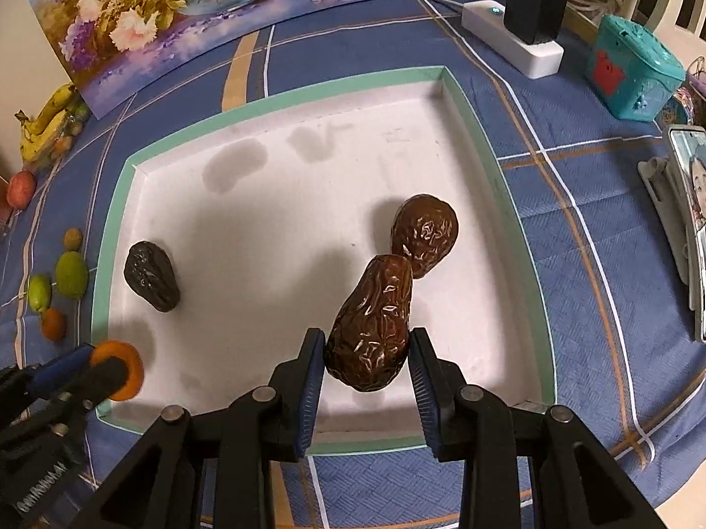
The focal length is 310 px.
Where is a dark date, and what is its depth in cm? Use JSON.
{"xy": [365, 351], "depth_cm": 10.3}
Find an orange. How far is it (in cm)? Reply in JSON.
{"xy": [108, 348], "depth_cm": 12.5}
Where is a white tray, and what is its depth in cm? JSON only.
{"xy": [269, 202], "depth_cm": 20.1}
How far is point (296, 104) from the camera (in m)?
0.210
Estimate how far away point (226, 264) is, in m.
0.190
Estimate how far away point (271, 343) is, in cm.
16.9
